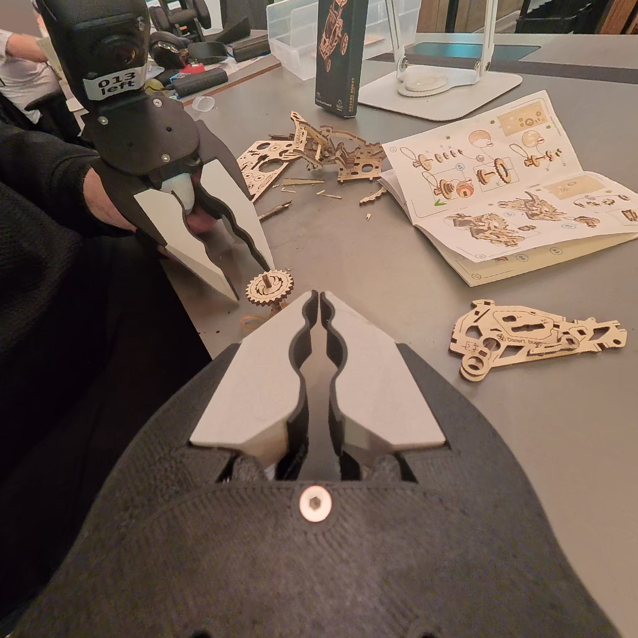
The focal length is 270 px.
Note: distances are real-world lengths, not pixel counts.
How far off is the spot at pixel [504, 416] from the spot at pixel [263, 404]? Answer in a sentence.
My estimate is 5 inches.
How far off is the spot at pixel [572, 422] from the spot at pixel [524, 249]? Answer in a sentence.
My estimate is 4 inches.
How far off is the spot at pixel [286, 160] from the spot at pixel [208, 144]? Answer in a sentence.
My estimate is 3 inches.
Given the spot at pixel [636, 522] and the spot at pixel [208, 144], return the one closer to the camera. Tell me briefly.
The spot at pixel [636, 522].
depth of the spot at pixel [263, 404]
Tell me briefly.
3 inches or so.
